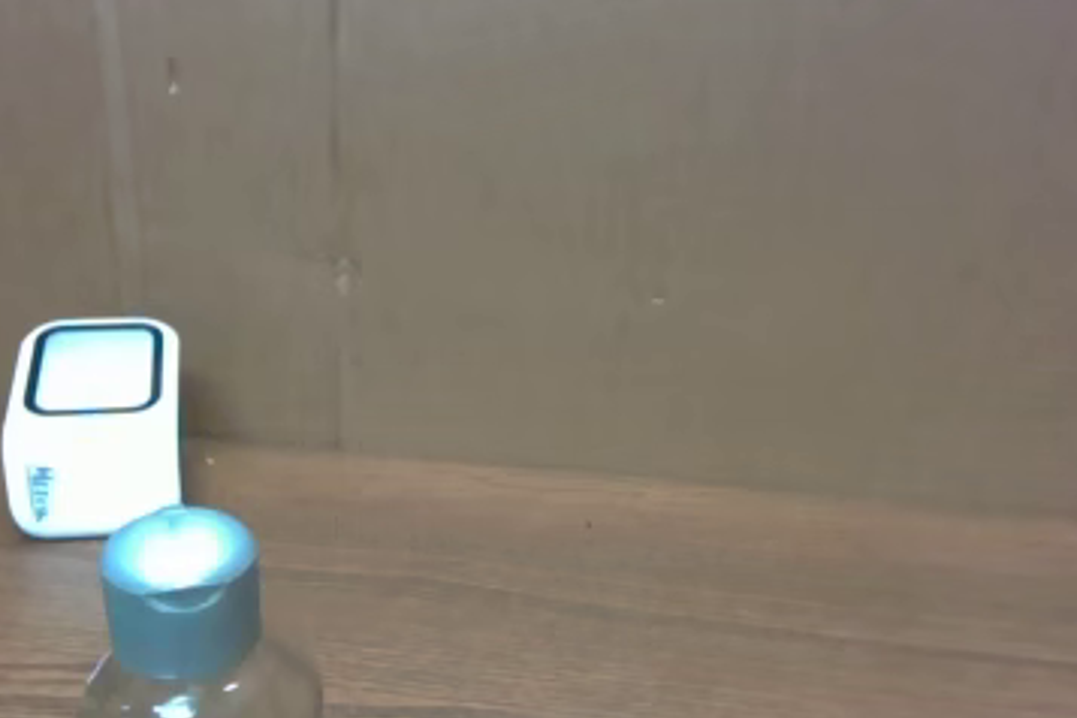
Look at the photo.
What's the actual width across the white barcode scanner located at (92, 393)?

about 8.8 cm

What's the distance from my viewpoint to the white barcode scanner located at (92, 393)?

about 53.5 cm

